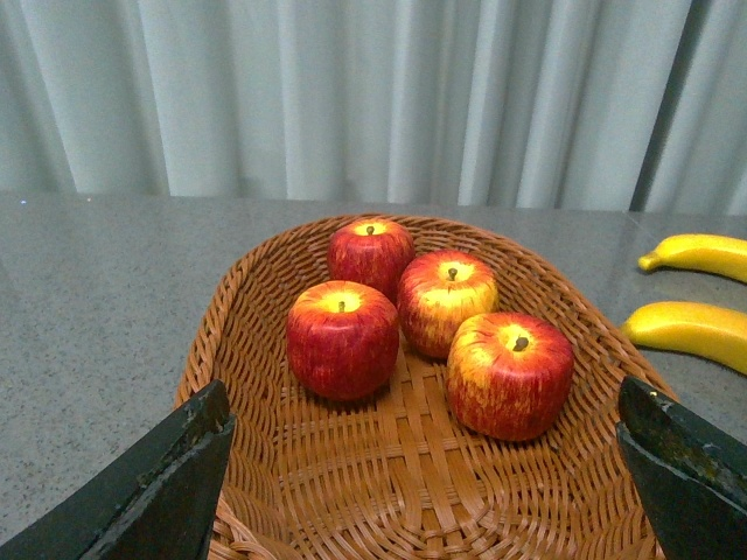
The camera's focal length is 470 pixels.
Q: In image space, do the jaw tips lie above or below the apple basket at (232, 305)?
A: In the shot, the jaw tips are below the apple basket at (232, 305).
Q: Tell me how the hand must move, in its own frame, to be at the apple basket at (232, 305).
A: It's 10 centimeters to the left, 9 centimeters down and 18 centimeters forward in the gripper's frame.
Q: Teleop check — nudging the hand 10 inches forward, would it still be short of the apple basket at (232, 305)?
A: no
